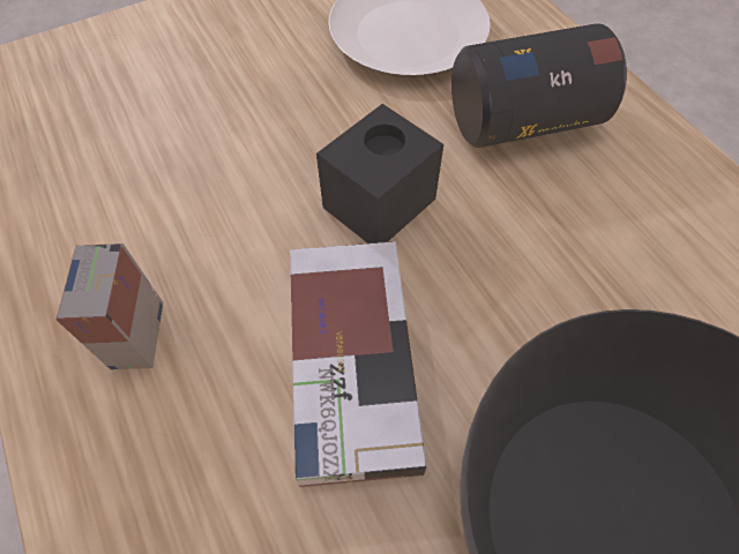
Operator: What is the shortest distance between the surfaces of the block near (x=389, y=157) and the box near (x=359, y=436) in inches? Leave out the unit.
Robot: 0.3
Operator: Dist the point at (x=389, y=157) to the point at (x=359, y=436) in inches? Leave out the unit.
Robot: 6.9
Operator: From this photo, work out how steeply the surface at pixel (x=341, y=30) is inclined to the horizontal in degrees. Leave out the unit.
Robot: 28
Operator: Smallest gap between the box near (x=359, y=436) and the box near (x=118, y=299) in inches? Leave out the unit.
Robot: 3.5
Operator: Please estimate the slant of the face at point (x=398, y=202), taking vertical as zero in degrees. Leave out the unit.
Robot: 0
